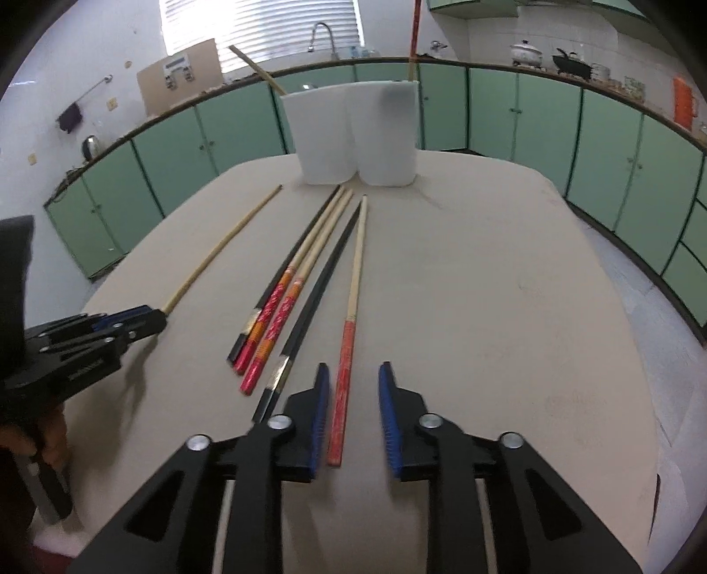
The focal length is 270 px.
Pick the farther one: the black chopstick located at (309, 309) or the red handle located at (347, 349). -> black chopstick
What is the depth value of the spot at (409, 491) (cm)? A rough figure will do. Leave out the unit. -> 9
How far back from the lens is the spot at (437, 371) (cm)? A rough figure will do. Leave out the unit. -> 13
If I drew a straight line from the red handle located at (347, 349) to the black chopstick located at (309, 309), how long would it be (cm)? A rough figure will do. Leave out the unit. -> 4
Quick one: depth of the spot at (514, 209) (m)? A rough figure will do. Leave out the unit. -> 0.23
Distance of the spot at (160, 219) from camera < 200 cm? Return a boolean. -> true
